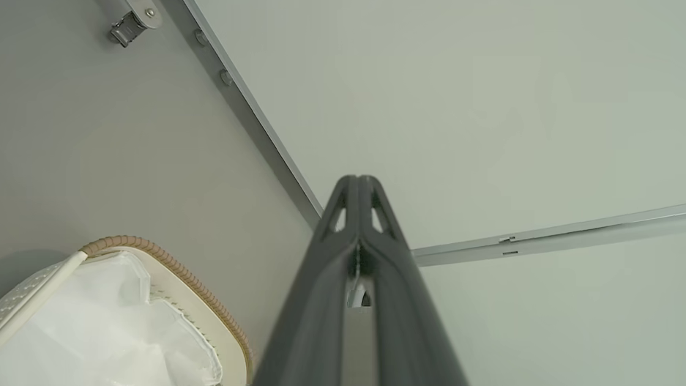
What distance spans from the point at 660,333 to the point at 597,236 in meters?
0.447

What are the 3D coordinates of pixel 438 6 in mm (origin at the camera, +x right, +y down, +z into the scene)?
(155, -299, 548)

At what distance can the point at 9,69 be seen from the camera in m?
0.415

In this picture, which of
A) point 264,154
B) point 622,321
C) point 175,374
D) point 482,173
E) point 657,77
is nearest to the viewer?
point 175,374

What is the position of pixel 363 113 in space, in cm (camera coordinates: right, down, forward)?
(4.2, -15.8, 70.0)

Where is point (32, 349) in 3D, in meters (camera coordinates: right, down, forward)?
(-0.302, 0.153, 0.348)

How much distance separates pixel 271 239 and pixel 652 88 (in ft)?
2.539

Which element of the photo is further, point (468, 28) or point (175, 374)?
point (468, 28)

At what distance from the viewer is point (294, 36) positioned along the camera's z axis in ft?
2.044

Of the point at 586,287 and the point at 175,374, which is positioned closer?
the point at 175,374

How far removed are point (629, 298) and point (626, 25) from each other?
720 millimetres

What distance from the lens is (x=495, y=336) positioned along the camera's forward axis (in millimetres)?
1115

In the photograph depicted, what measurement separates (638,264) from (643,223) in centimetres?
12.6

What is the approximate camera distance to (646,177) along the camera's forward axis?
2.214 feet

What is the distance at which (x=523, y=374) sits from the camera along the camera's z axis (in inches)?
48.40

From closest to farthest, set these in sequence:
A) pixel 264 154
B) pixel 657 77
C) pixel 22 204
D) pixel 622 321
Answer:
pixel 22 204 → pixel 657 77 → pixel 264 154 → pixel 622 321

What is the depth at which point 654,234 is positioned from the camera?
2.489ft

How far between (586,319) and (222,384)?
97.1 cm

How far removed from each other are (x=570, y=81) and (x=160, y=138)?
0.703 metres

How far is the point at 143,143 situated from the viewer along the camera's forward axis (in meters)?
0.570

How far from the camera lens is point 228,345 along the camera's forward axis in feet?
1.597

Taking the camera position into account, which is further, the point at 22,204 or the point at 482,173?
the point at 482,173

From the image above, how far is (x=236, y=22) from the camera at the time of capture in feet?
2.054
